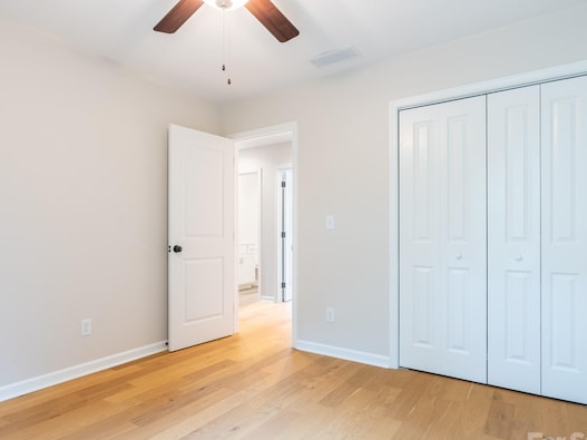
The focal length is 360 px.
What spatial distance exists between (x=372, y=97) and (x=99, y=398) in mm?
2994

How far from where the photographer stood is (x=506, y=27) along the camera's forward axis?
2.51m

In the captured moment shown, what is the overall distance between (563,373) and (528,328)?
31cm

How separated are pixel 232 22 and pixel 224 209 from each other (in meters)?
1.83

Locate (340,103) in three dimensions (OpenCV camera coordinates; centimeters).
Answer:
(41, -102, 320)

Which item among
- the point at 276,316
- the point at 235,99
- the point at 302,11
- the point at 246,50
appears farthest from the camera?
the point at 276,316

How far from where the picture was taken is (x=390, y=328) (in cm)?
289

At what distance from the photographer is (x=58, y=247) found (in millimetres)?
2589

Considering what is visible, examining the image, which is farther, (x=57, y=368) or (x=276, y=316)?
(x=276, y=316)

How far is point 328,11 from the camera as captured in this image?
231 centimetres

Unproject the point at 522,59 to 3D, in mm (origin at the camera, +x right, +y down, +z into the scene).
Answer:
(1517, -1060, 2457)

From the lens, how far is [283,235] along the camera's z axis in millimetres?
5825

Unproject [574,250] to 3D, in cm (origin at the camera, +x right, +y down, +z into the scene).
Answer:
(173, 19, 227)

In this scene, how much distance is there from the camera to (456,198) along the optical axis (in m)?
2.67

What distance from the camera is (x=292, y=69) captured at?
10.2 ft

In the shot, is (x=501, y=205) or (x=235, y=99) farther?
(x=235, y=99)

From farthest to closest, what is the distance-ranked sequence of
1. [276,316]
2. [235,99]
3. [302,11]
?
[276,316], [235,99], [302,11]

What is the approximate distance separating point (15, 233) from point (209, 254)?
1.61 m

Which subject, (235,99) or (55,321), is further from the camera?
(235,99)

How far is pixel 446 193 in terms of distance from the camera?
271 centimetres

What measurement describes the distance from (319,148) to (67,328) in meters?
2.49

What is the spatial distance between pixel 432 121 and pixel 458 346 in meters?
1.69

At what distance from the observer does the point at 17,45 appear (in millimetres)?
2412
